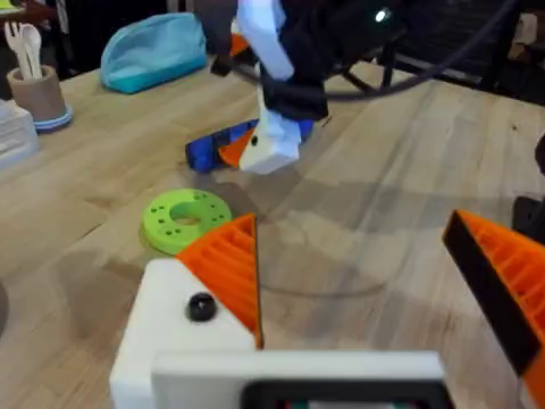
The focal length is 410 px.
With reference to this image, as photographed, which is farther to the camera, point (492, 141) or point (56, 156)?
point (492, 141)

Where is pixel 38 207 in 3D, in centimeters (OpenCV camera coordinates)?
(-24.7, 0.3, 42.3)

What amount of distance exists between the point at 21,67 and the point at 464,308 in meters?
0.588

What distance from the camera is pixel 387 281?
398 millimetres

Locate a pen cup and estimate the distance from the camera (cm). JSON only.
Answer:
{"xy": [40, 92], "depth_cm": 51.6}

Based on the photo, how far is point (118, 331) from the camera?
31.9 centimetres

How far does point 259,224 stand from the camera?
17.36 inches

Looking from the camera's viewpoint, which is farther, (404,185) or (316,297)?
(404,185)

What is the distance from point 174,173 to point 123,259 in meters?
0.153

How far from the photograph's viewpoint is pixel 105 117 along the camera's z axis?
23.34 inches

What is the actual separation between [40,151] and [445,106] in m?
0.669

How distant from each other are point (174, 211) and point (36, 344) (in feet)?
0.569

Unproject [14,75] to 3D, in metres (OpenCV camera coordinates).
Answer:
(-0.331, -0.165, 0.515)

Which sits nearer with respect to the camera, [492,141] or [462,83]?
[492,141]

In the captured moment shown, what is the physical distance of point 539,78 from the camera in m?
1.621

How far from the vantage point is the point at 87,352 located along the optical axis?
30.1cm

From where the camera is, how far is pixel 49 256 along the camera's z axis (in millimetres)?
371

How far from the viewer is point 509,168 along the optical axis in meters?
0.605
